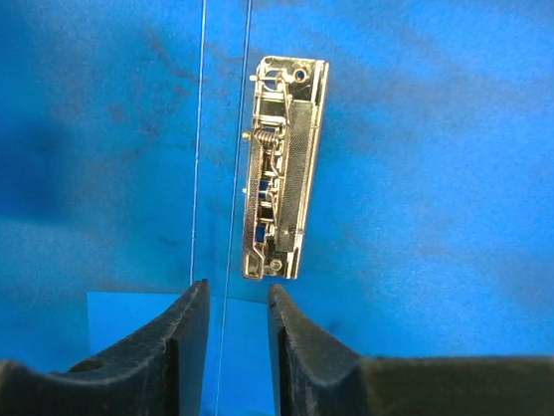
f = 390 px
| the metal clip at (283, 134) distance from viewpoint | 0.17 meters |
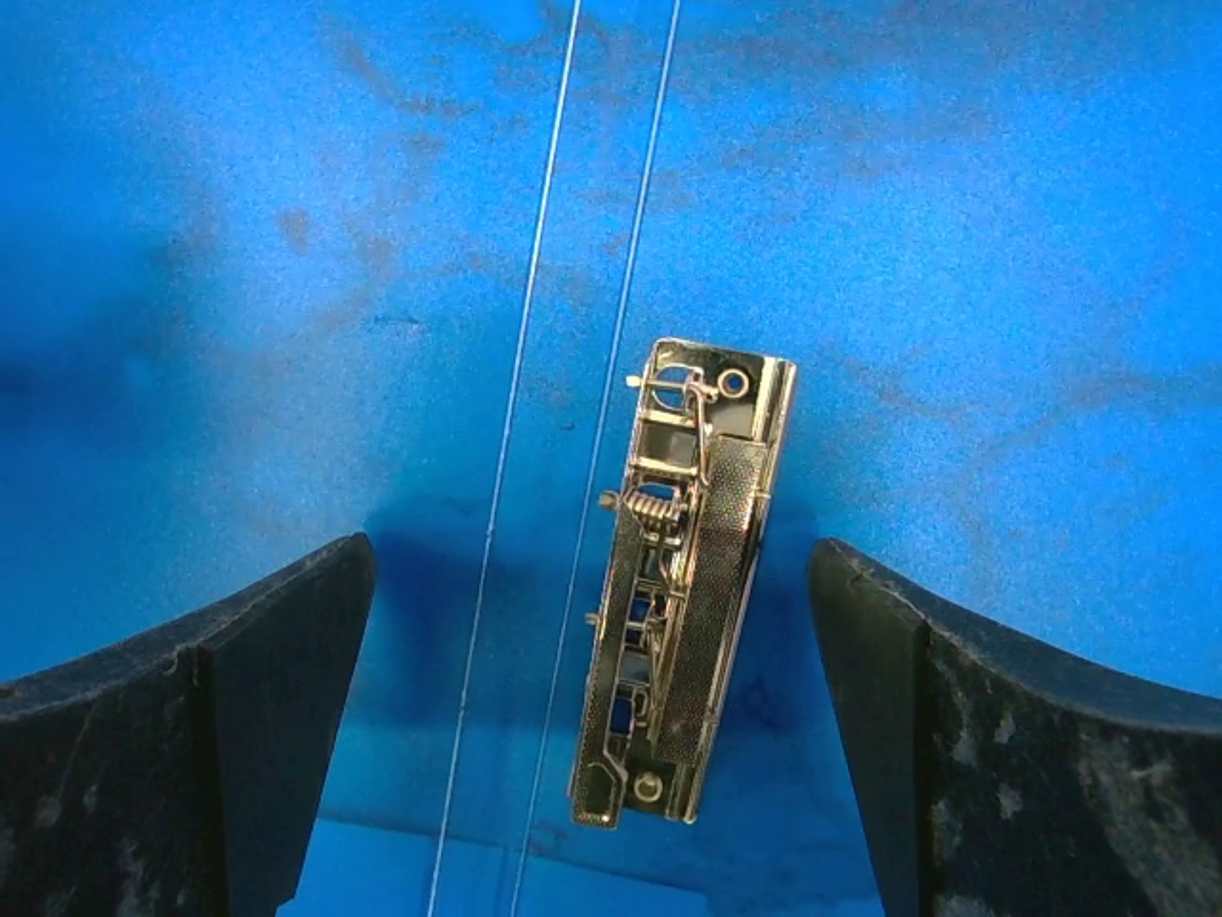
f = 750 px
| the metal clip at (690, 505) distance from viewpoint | 0.13 meters |
